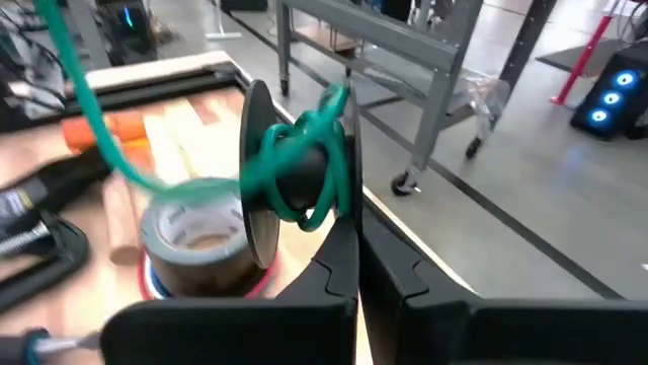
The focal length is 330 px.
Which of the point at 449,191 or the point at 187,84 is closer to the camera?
the point at 187,84

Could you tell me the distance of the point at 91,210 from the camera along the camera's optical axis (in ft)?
1.269

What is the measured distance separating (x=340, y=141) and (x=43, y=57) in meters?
0.779

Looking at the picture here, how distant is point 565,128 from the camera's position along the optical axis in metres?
2.266

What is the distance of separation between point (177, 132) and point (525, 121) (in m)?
2.480

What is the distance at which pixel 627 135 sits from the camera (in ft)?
7.378

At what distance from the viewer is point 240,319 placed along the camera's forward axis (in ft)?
0.111

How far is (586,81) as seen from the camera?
2.754 meters

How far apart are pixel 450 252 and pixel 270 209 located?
140.6 cm

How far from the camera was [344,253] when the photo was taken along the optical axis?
0.252ft

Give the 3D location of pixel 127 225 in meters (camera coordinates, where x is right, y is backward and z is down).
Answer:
(-0.207, -0.345, 0.048)

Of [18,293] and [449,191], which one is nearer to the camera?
[18,293]

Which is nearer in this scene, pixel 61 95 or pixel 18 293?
pixel 18 293

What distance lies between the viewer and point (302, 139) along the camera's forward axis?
11.7 cm

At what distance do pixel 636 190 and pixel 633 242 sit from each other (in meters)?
0.475

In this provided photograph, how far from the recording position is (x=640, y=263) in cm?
139.6

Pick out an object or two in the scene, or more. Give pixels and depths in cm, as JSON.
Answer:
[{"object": "small black spool", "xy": [294, 188], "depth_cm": 12.0}, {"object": "grey tape roll", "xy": [197, 235], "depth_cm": 34.5}]

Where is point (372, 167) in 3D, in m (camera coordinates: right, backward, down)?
(0.276, -1.806, -0.071)
